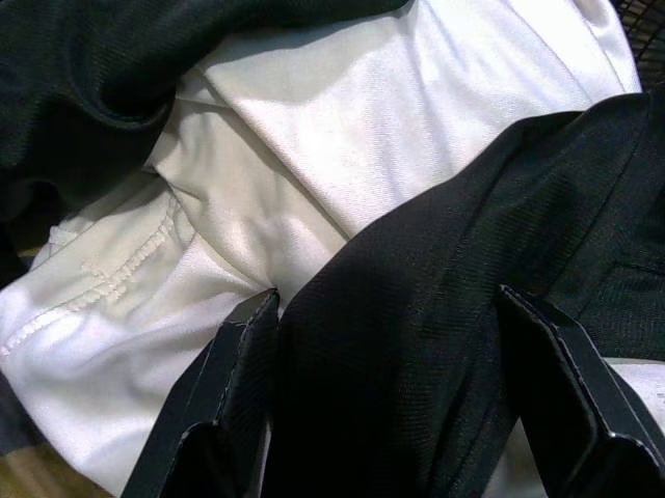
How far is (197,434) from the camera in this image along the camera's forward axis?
0.219 ft

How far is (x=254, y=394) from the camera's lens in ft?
0.27

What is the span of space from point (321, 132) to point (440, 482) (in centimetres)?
8.8

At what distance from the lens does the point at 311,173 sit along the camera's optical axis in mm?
108

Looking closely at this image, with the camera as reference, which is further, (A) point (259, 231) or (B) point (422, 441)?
(A) point (259, 231)

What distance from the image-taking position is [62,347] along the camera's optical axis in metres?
0.12

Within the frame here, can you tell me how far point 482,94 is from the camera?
5.13 inches

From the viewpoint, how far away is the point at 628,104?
0.12 m

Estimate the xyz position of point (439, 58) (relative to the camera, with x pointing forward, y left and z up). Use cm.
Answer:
(13.2, -3.3, 6.0)

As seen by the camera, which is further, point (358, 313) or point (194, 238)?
point (194, 238)

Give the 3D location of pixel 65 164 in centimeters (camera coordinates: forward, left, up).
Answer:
(11.3, 7.3, 2.3)

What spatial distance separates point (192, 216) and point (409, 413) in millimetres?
83

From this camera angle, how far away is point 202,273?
12.1 centimetres

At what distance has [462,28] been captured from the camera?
14.1cm

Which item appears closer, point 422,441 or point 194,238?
point 422,441

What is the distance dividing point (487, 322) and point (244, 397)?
0.186ft

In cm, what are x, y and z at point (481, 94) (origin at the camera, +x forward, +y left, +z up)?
(13.0, -4.5, 4.8)

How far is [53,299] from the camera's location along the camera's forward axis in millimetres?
128

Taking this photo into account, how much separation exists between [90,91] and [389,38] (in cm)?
8.4

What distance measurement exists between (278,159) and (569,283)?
80mm

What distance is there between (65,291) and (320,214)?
0.08 meters
